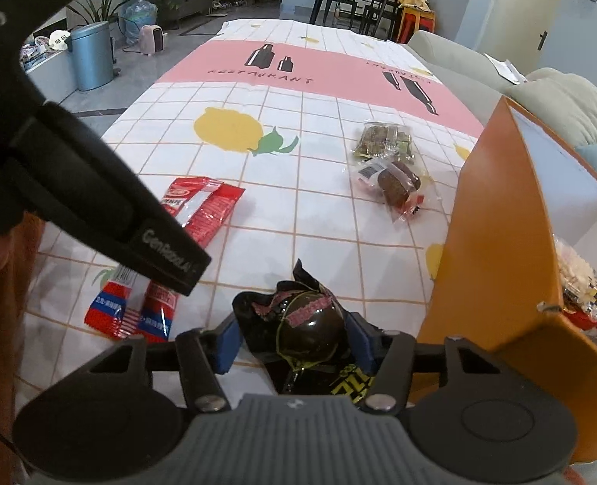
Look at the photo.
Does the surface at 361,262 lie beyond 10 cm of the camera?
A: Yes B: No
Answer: A: Yes
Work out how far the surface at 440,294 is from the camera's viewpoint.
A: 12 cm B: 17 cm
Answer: B: 17 cm
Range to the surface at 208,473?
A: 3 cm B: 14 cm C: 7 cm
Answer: A: 3 cm
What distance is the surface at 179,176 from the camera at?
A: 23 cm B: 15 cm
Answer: A: 23 cm
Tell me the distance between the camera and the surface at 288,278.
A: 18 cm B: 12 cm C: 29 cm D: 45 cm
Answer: A: 18 cm
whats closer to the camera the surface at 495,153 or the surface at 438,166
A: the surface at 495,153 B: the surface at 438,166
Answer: A: the surface at 495,153
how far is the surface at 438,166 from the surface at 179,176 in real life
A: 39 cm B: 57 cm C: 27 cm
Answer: C: 27 cm
